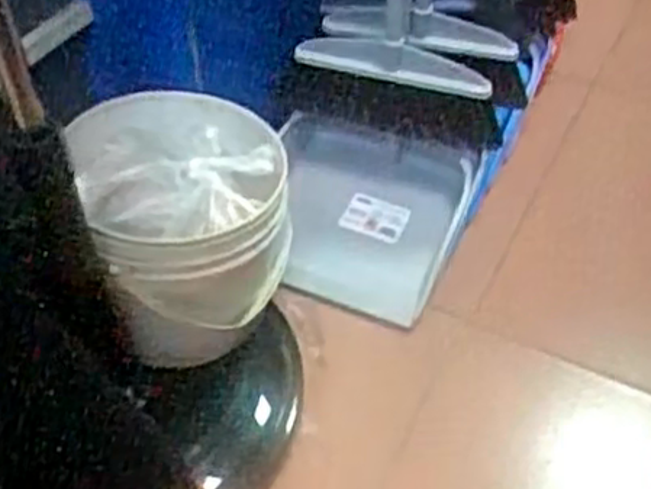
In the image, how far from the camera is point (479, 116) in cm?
117.0

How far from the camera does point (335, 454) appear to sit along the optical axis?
3.725 ft

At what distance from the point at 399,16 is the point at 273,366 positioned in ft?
1.495

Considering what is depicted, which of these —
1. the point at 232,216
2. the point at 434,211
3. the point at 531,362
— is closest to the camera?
the point at 232,216

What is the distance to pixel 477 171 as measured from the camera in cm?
117.5

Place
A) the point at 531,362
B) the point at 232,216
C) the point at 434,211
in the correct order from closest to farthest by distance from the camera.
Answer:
1. the point at 232,216
2. the point at 531,362
3. the point at 434,211

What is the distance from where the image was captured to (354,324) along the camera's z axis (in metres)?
1.180

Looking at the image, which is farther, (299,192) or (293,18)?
(299,192)

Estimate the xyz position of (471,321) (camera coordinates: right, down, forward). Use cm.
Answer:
(17.8, 9.3, 117.3)

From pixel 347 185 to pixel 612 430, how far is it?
455 millimetres

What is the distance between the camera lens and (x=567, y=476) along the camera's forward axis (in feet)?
3.485

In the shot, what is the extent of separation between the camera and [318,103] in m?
1.210

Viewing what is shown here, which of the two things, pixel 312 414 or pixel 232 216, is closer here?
pixel 232 216

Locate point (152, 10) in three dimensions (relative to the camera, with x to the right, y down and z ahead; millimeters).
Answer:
(-212, -286, 1190)

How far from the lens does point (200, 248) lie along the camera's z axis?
94.3 centimetres

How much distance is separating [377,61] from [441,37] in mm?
80

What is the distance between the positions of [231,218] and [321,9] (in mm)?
310

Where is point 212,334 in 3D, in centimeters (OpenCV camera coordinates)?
(-11.8, 9.4, 102.2)

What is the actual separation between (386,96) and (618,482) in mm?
518

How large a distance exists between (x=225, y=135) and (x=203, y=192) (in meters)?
0.081

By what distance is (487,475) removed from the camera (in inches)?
42.89

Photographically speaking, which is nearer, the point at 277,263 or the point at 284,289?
the point at 277,263

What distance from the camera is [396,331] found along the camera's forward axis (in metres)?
1.172
